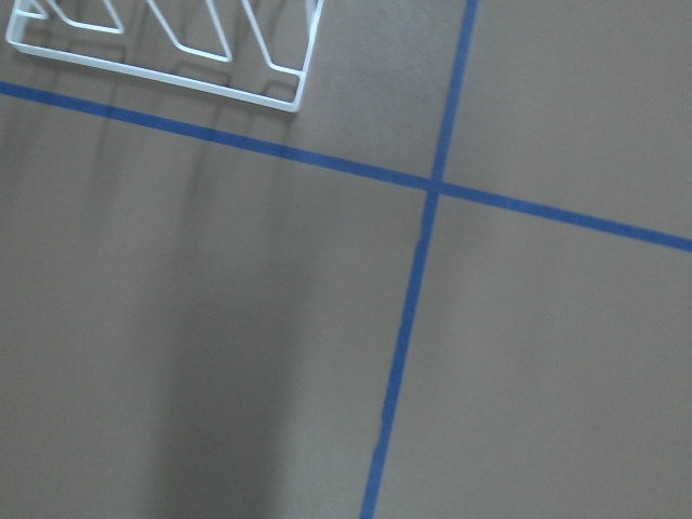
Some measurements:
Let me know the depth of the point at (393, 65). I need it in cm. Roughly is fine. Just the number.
40
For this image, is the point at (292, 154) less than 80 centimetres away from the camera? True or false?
True
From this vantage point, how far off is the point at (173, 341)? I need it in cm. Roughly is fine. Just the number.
37
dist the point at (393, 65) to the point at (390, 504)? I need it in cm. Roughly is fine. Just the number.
34
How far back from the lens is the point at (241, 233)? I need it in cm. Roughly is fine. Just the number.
38
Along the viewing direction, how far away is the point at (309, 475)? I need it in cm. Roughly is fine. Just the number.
37
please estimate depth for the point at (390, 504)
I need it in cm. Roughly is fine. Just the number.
37
